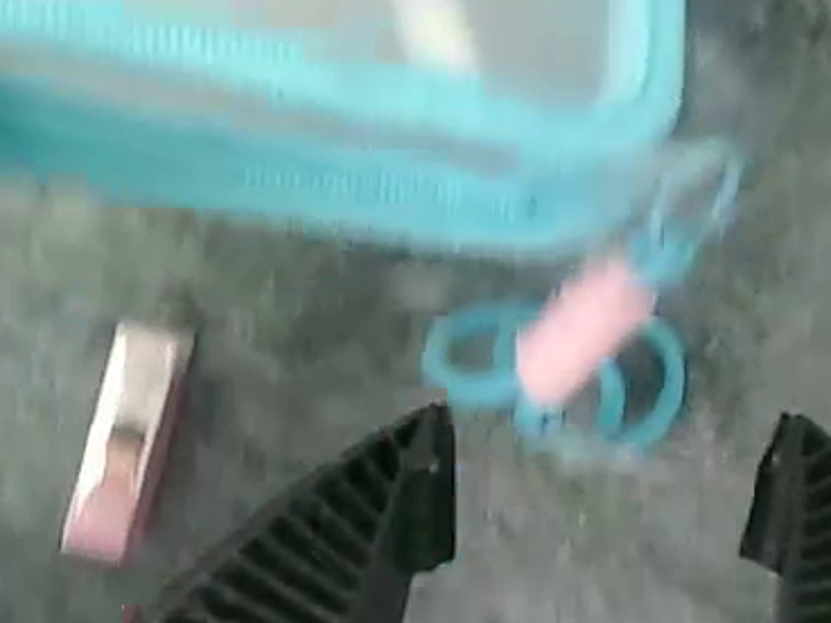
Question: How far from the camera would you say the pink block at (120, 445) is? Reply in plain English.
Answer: Measured from the camera, the pink block at (120, 445) is 25.0 centimeters away.

